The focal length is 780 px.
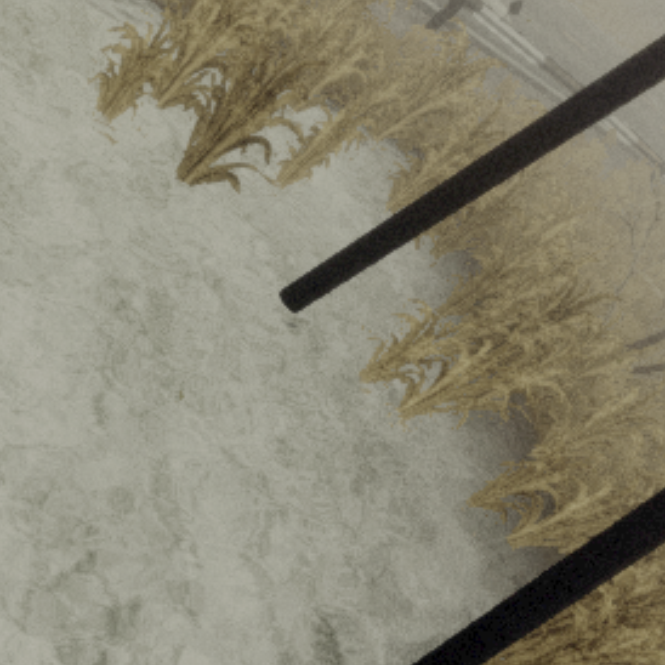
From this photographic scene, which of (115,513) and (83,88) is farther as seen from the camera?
(83,88)

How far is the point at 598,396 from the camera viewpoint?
36.9 ft

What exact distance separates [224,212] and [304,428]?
2.49m

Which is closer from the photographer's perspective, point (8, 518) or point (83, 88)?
point (8, 518)

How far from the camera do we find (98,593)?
195 inches

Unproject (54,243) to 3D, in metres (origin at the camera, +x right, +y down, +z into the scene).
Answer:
(-2.35, -0.74, 6.23)

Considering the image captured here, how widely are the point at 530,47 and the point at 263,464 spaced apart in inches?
515

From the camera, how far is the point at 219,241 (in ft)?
25.8

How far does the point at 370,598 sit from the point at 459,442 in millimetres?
2769

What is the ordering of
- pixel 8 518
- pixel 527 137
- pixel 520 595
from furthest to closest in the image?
pixel 527 137
pixel 520 595
pixel 8 518

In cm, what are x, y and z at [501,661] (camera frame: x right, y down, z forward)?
(138, 284, 695)

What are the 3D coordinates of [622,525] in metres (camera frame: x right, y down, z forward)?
(1.83, 1.27, 5.45)

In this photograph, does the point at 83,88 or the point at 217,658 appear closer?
the point at 217,658

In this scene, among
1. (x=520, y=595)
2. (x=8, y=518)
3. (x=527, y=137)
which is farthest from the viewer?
(x=527, y=137)

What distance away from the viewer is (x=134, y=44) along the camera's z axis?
6.69 m

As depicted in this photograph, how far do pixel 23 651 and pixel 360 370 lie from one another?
4845mm

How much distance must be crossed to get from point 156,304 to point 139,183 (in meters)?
1.42

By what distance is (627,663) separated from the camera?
24.5ft

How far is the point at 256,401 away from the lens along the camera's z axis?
7.04 metres

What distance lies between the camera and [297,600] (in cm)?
620

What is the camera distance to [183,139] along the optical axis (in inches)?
327

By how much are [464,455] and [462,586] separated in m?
1.67

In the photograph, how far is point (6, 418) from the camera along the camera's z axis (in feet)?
16.7
